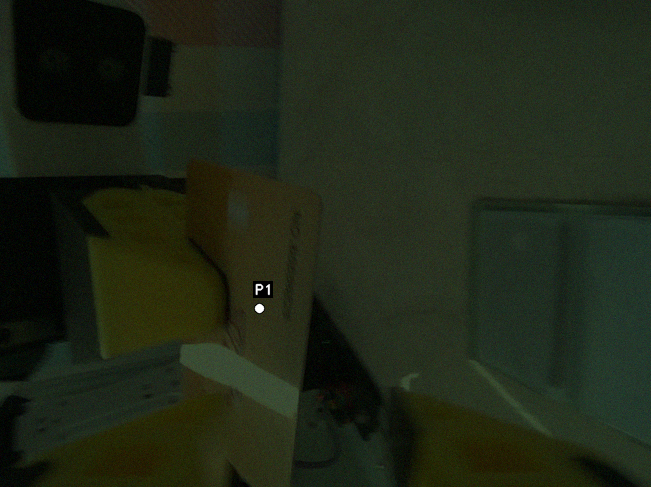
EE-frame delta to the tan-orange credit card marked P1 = 1.2 centimeters to the left, 1.5 centimeters up and 1.9 centimeters forward
